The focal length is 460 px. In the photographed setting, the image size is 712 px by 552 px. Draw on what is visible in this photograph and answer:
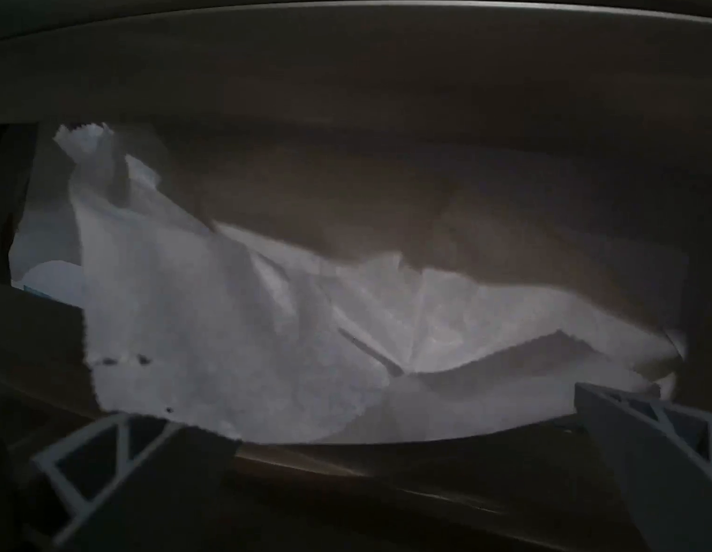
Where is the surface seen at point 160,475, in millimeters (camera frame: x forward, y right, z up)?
(79, -34, -34)

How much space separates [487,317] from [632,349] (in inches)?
1.77

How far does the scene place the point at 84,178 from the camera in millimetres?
153

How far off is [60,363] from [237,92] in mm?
174

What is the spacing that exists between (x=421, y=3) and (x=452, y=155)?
0.161 feet

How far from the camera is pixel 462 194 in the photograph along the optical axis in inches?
5.59

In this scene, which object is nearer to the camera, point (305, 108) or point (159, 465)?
point (159, 465)

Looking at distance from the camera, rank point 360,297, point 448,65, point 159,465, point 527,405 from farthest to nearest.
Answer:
point 360,297 > point 527,405 > point 448,65 > point 159,465

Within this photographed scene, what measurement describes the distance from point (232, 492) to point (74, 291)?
123 millimetres

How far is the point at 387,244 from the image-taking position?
0.151 m

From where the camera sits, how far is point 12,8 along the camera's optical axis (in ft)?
0.502

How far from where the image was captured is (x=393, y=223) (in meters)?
0.150

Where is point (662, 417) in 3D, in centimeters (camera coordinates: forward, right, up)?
(7.5, 5.6, -2.7)

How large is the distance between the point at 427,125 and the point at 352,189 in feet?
0.156

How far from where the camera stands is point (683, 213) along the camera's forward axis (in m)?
0.116

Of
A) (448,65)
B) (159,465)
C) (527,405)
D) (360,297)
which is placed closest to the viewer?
(159,465)

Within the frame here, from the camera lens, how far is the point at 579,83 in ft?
0.299

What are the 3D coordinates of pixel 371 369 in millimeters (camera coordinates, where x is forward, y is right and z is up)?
(129, 4, -27)

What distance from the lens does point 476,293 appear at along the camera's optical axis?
0.453 ft

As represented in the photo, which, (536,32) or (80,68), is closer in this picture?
(536,32)

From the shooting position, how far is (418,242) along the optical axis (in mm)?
148

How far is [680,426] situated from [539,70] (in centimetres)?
7.9

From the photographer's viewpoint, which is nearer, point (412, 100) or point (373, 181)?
point (412, 100)
